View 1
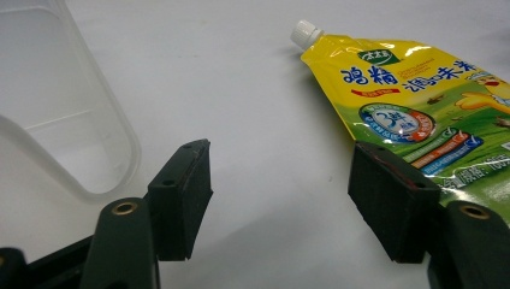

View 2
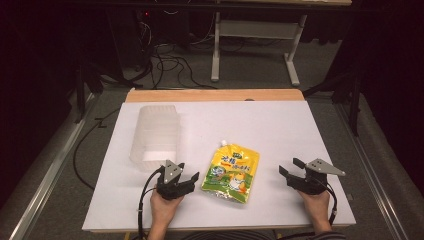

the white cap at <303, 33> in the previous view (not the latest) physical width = 2.1 centimeters
